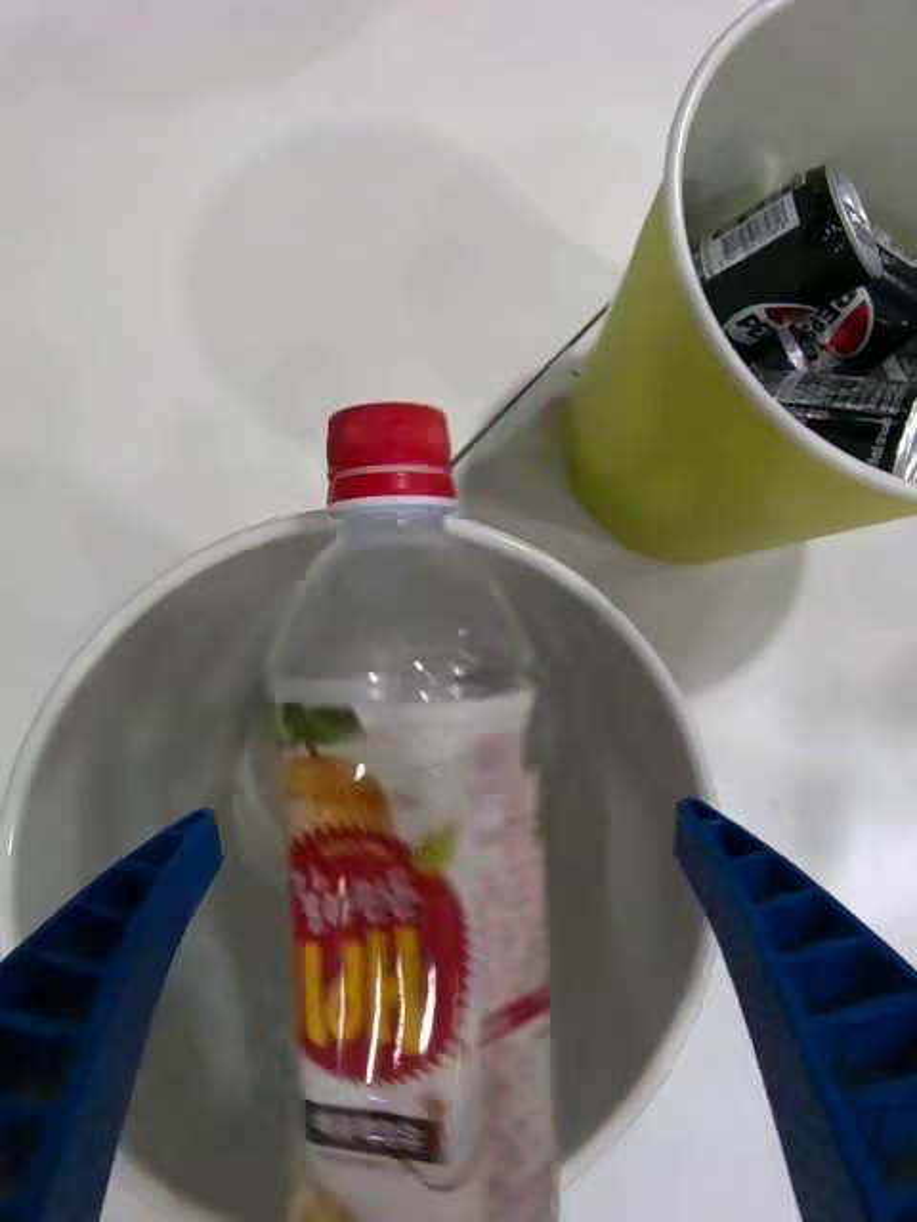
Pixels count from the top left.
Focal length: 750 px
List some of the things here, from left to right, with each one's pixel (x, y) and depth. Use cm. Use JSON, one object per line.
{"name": "yellow green bucket", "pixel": [673, 445], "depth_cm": 32.5}
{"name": "black soda can", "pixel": [810, 243], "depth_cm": 30.9}
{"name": "black soda can", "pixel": [874, 421], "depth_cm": 29.6}

